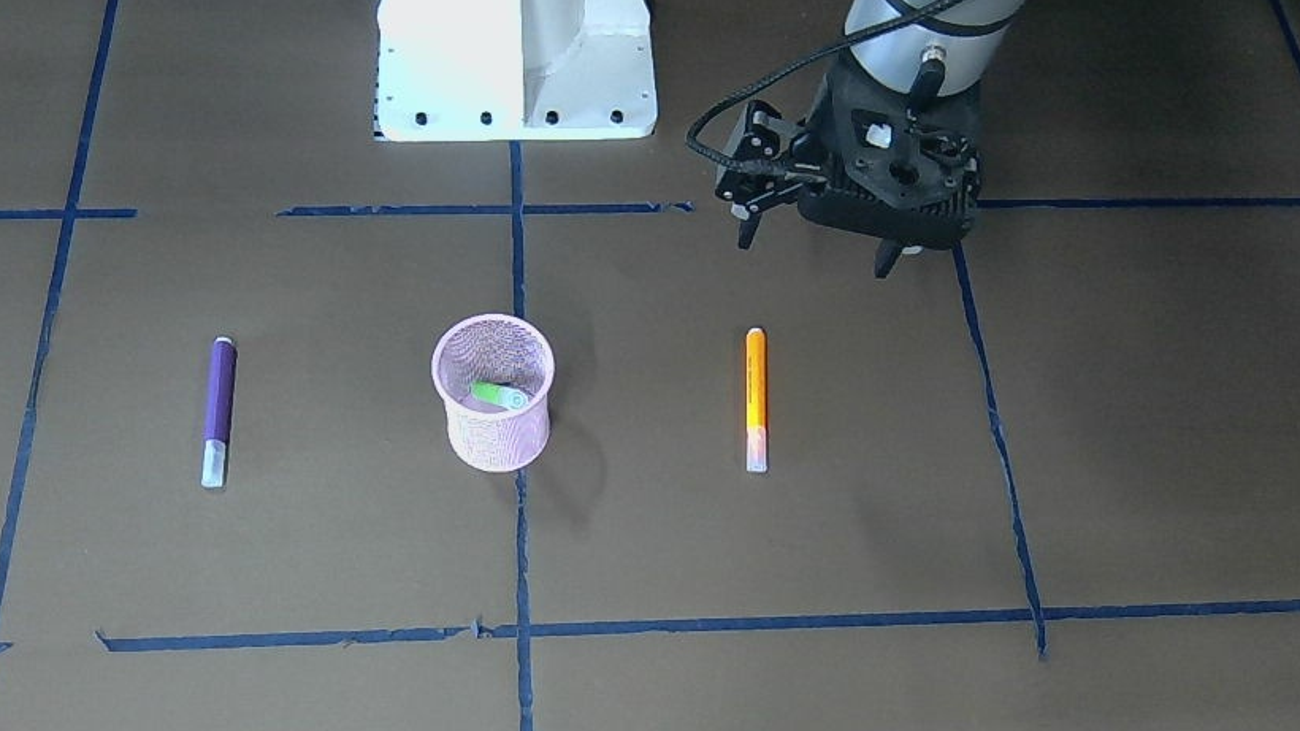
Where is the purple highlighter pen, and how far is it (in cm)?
(221, 401), 89.3 cm
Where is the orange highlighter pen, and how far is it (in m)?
(755, 346), 0.936 m
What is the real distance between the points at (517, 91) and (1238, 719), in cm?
79.9
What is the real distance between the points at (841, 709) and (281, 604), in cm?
43.1
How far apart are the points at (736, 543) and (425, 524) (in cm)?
24.7
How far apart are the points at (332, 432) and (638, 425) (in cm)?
25.0
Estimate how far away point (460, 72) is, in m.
1.041
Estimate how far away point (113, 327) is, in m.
0.924
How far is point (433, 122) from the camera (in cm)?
101.4
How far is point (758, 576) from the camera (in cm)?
85.8
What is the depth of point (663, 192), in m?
1.015
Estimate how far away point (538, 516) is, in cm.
87.4
